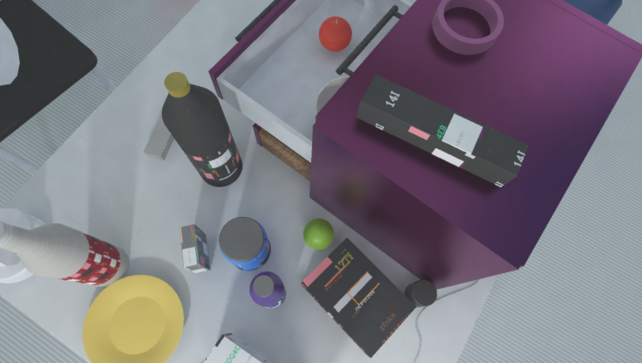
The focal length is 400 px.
The camera sees the ball seen at (x=318, y=233) at a depth of 73 centimeters.
The box seen at (x=441, y=132) lies at a distance from the spot at (x=230, y=170) of about 43 centimeters.
Between the spot at (x=245, y=83) and the spot at (x=598, y=252), the one that lies farther from the camera is the spot at (x=598, y=252).
Along the camera's viewing axis, the spot at (x=562, y=213) is 165 centimeters out.
Between the cylinder seen at (x=421, y=293) and the box seen at (x=441, y=132), the one more in the foreground is the box.
The range from the camera to the spot at (x=348, y=47) is 80 centimeters.
From the look of it, the spot at (x=230, y=170) is 76 centimeters from the camera.
